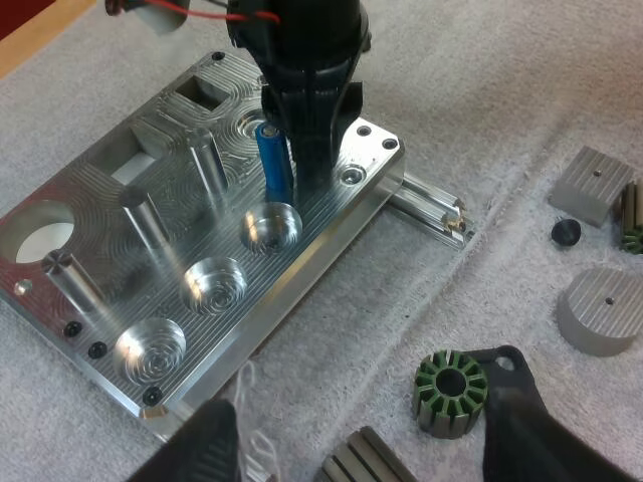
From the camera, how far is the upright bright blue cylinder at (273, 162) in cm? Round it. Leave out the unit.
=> 37
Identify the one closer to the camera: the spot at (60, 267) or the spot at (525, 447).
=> spot at (525, 447)
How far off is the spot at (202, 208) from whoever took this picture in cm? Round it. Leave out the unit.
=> 38
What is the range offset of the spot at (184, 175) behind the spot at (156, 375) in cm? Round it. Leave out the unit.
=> 7
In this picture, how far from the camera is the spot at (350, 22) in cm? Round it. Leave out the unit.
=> 29
